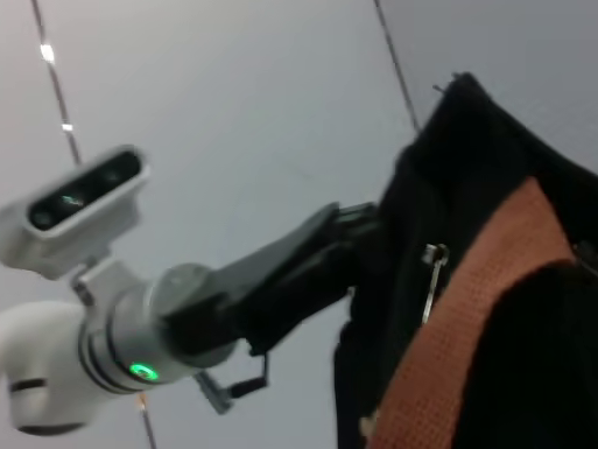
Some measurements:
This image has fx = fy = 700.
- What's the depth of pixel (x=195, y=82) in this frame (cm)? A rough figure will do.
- Depth: 81 cm.
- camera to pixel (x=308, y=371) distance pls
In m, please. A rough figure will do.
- 0.80 m from the camera.
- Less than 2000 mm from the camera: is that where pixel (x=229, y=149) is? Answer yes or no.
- yes
